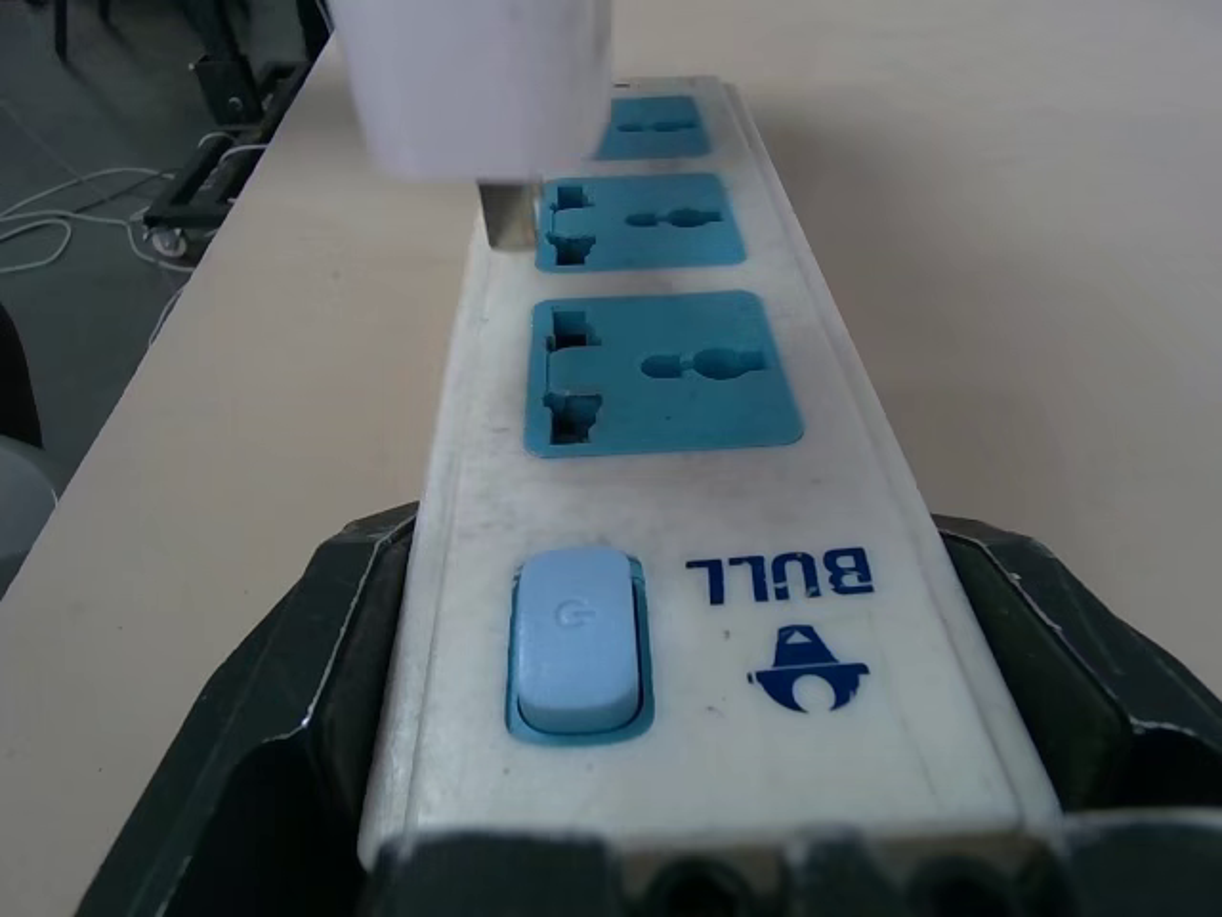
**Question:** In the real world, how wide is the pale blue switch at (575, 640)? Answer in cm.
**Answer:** 1.0 centimetres.

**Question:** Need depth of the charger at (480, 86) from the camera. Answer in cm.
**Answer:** 6.0 centimetres.

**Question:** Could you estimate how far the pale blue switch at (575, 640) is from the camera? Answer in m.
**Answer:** 0.064 metres.

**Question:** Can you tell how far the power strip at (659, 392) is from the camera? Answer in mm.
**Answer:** 89 millimetres.

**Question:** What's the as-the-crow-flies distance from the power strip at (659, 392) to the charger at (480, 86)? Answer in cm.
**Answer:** 4.0 centimetres.

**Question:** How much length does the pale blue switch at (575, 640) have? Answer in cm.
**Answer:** 1.6 centimetres.

